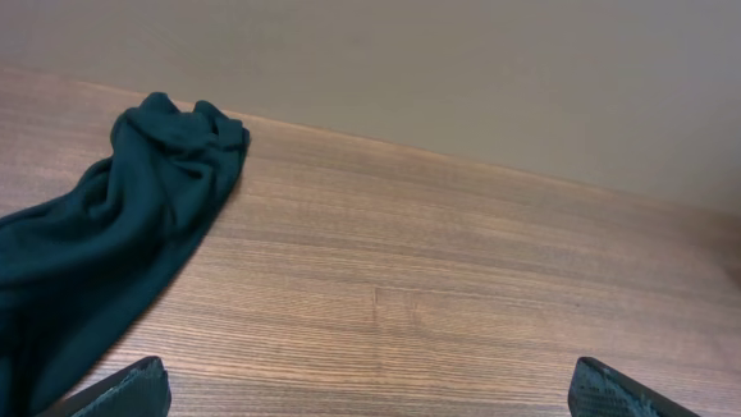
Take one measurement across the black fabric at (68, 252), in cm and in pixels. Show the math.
True size ≈ 11.1 cm
Edge pixels: (27, 210), (134, 318)
Size in pixels = √((134 - 27)² + (318 - 210)²) = 152 px
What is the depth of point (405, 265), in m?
0.406
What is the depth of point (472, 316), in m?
0.376
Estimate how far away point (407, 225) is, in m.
0.454
